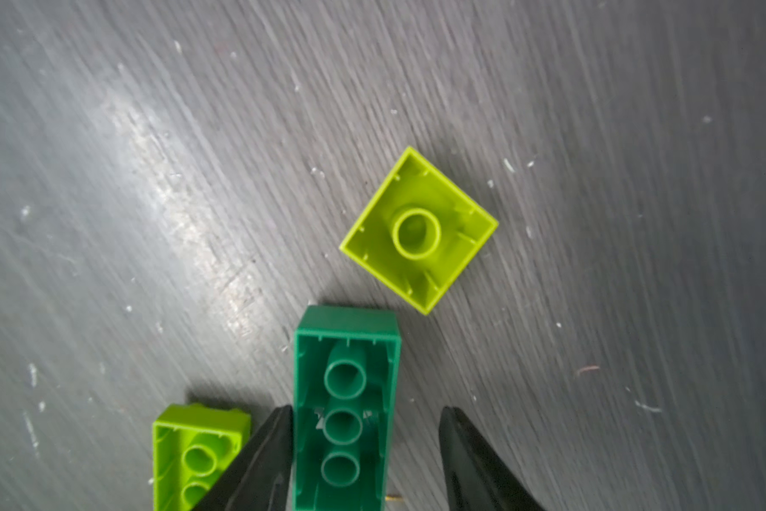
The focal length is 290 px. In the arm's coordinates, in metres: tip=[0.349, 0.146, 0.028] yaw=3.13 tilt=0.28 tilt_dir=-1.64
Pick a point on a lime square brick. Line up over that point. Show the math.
Lime square brick: at (418, 230)
Spot straight below the gripper: (375, 421)
Offset right in the image ~ 0.012 m
Offset up in the image ~ 0.059 m
Image right, in the arm's axes = (cos(yaw), sin(yaw)) = (cos(3.13), sin(3.13)) = (-1.000, 0.012)
Image up, in the arm's axes = (-sin(yaw), cos(yaw)) = (-0.012, -1.000)
Move = offset right * image right + offset up * image up = 0.012 * (-1.000, 0.012) + 0.059 * (-0.012, -1.000) = (-0.013, -0.059) m
New position = tip + move = (0.349, 0.146) + (-0.013, -0.059) = (0.336, 0.087) m
Length of the move = sqrt((-0.013)**2 + (-0.059)**2) = 0.060 m
Lined up to begin with (within 0.02 m)? 0.060 >= 0.02, so no
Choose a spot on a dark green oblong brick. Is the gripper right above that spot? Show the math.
Dark green oblong brick: at (343, 420)
Spot straight below the gripper: (375, 421)
Offset right in the image ~ -0.011 m
Offset up in the image ~ 0.001 m
Image right, in the arm's axes = (cos(yaw), sin(yaw)) = (cos(3.13), sin(3.13)) = (-1.000, 0.012)
Image up, in the arm's axes = (-sin(yaw), cos(yaw)) = (-0.012, -1.000)
Move = offset right * image right + offset up * image up = -0.011 * (-1.000, 0.012) + 0.001 * (-0.012, -1.000) = (0.011, -0.001) m
New position = tip + move = (0.349, 0.146) + (0.011, -0.001) = (0.360, 0.145) m
Length of the move = sqrt(0.011**2 + (-0.001)**2) = 0.011 m
Lined up (within 0.02 m)? 0.011 < 0.02, so yes
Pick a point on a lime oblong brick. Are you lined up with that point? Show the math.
Lime oblong brick: at (195, 455)
Spot straight below the gripper: (375, 421)
Offset right in the image ~ -0.070 m
Offset up in the image ~ -0.024 m
Image right, in the arm's axes = (cos(yaw), sin(yaw)) = (cos(3.13), sin(3.13)) = (-1.000, 0.012)
Image up, in the arm's axes = (-sin(yaw), cos(yaw)) = (-0.012, -1.000)
Move = offset right * image right + offset up * image up = -0.070 * (-1.000, 0.012) + (-0.024) * (-0.012, -1.000) = (0.070, 0.023) m
New position = tip + move = (0.349, 0.146) + (0.070, 0.023) = (0.419, 0.169) m
Length of the move = sqrt(0.070**2 + 0.023**2) = 0.074 m
Lined up (within 0.02 m)? 0.074 >= 0.02, so no
